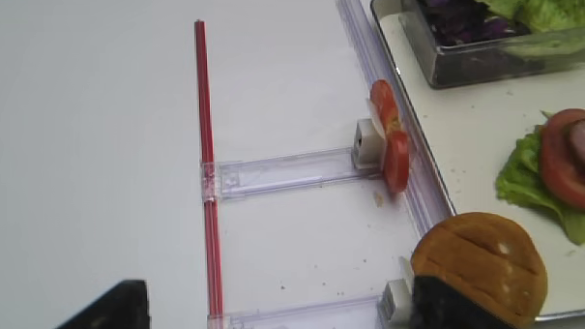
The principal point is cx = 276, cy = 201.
**Question:** The camera defines the axes x right, y down, z forward. What's the position of the tomato slice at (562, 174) relative to it in centimetres?
**Answer:** (20.7, -1.9, 34.6)

**Question:** Measured from the camera, what are the coordinates of the red strip along x right, y down, z forward? Please use centimetres.
**Answer:** (-5.2, 2.8, 37.9)

**Question:** What is the vector from the point where the gripper's fingertips close together to the lettuce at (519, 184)? Camera axes: x right, y down, z forward. Unit: centimetres.
**Answer:** (18.8, -4.1, 25.0)

